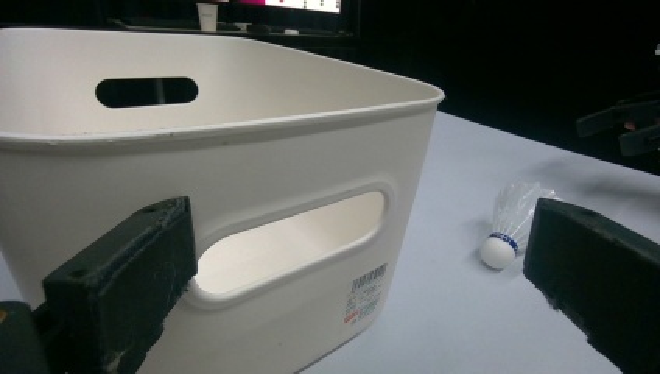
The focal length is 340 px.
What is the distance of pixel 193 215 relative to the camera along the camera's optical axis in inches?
3.80

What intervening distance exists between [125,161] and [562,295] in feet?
0.349

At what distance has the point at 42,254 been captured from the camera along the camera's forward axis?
78mm

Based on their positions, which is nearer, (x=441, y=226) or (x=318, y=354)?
(x=318, y=354)

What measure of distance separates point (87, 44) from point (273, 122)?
10.20 inches

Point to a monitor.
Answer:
(301,5)

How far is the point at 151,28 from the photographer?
1223mm

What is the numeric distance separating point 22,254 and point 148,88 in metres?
1.780

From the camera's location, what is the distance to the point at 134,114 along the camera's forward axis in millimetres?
300

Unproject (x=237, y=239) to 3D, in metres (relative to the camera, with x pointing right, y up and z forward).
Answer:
(-0.079, -0.044, 0.286)

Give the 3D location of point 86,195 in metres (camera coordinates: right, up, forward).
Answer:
(-0.058, -0.002, 0.079)

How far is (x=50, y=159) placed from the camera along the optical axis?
0.073 m

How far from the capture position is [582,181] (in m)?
0.467

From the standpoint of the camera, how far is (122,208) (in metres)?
0.081

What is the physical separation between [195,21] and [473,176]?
4.905 feet

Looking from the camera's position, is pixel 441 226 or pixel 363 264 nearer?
pixel 363 264

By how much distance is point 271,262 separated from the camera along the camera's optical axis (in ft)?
0.868

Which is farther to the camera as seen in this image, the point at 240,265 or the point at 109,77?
the point at 109,77
